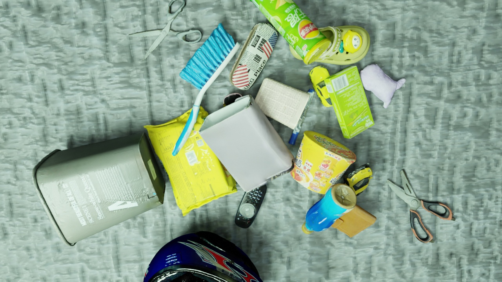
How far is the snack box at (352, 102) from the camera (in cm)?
86.7
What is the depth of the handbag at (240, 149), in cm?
83.5
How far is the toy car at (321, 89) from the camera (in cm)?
87.6
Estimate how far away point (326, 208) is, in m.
0.83
